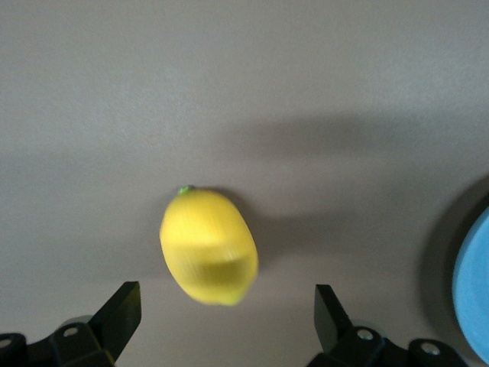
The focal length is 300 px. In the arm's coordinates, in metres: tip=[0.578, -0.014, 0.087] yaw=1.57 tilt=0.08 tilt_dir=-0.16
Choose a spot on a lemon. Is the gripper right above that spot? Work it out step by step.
Lemon: pixel (208, 244)
Where the gripper would land: (232, 266)
Offset right in the image ≈ -0.016 m
Offset up in the image ≈ 0.017 m
Image right, in the arm's axes = (cos(yaw), sin(yaw)) = (cos(1.57), sin(1.57)) = (0.001, 1.000)
Image up, in the arm's axes = (-sin(yaw), cos(yaw)) = (-1.000, 0.001)
Move = offset right × image right + offset up × image up = -0.016 × (0.001, 1.000) + 0.017 × (-1.000, 0.001) = (-0.017, -0.016) m
Goal = tip + move = (0.578, -0.014) + (-0.017, -0.016) = (0.561, -0.030) m
Length of the move = √((-0.017)² + (-0.016)²) = 0.023 m
Lined up (within 0.02 m)? 0.023 ≥ 0.02, so no
